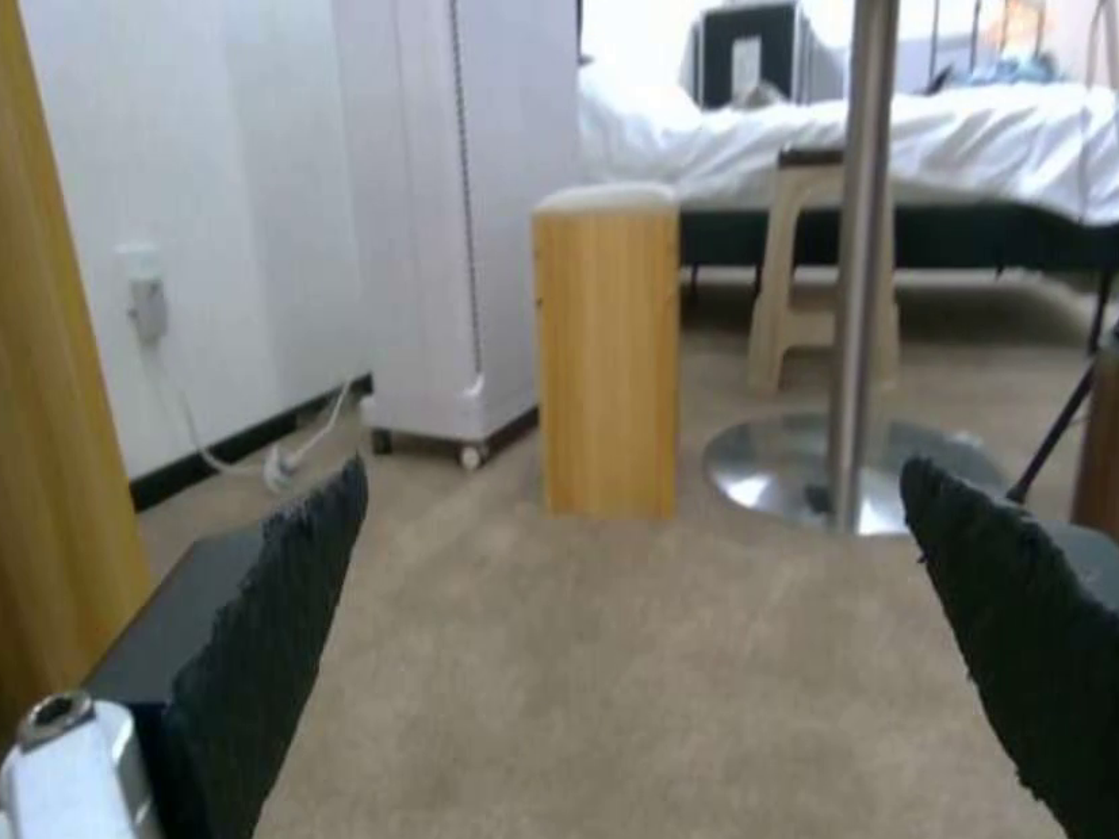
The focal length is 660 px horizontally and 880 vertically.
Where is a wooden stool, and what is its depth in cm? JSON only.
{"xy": [606, 344], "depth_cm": 110.2}
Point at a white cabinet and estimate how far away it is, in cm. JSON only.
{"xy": [456, 203], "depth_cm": 125.0}
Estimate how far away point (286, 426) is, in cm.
165.6
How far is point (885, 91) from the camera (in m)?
1.084
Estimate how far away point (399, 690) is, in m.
0.799
